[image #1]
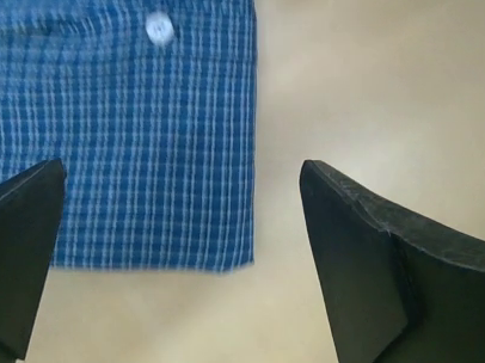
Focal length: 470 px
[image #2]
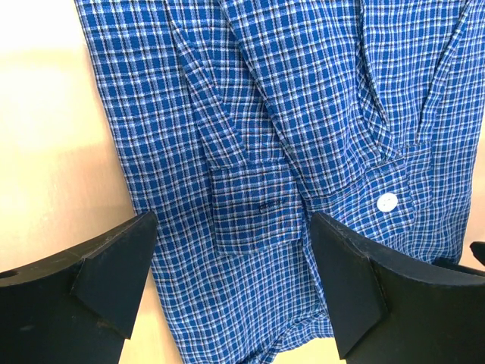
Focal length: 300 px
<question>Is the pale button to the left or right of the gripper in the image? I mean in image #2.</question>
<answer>right</answer>
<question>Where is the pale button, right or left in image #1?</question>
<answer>left</answer>
